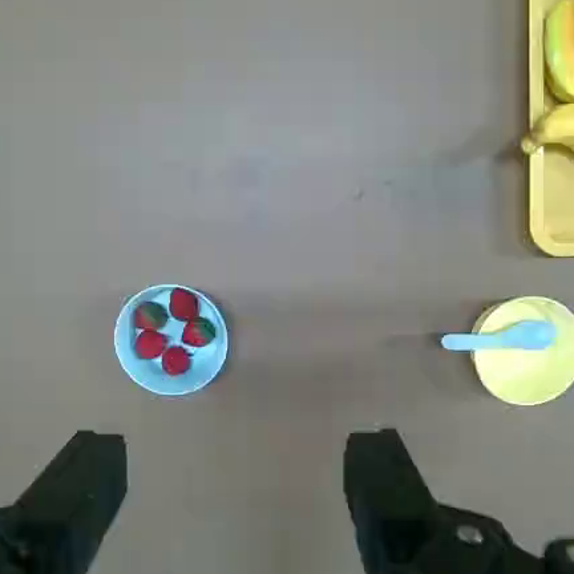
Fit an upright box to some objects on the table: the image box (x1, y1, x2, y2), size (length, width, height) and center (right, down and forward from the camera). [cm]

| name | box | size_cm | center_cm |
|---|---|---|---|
| blue bowl | [114, 284, 229, 396] | [11.7, 11.7, 4.4] | [-12.3, 5.4, 56.3] |

